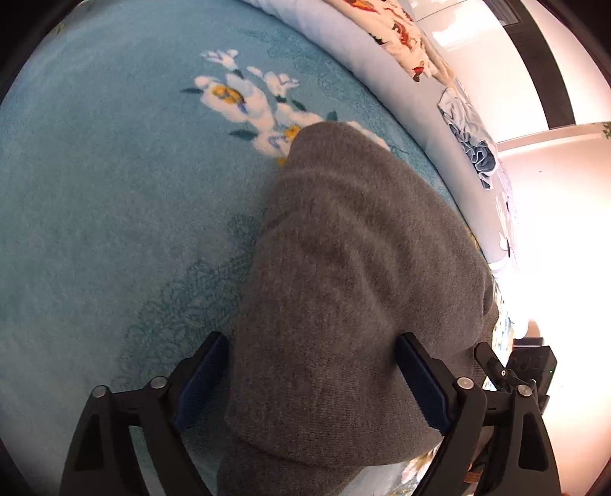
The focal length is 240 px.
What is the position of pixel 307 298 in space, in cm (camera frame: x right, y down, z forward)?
(0.0, 1.2, 9.3)

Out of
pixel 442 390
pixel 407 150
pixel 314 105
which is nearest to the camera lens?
pixel 442 390

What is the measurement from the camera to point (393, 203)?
0.12m

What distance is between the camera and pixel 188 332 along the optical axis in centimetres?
11.7

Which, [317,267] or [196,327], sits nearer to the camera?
[317,267]

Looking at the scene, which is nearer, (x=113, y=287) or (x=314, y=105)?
(x=113, y=287)

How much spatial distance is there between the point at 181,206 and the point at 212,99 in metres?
0.09

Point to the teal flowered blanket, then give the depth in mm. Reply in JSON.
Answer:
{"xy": [113, 190], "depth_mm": 96}

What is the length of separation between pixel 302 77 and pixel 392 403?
276mm

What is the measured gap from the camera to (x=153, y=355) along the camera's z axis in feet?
0.34

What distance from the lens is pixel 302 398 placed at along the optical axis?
0.08m

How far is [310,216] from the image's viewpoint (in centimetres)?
10.2

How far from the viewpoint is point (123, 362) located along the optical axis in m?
0.09

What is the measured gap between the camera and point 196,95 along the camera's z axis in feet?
0.41

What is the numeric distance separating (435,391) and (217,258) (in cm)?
13.0

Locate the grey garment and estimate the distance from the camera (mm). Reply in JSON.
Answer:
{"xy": [343, 287], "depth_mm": 97}

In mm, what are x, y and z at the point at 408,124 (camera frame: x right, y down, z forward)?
(132, -192, 248)

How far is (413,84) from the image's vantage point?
0.734 ft

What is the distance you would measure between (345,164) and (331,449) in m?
0.14
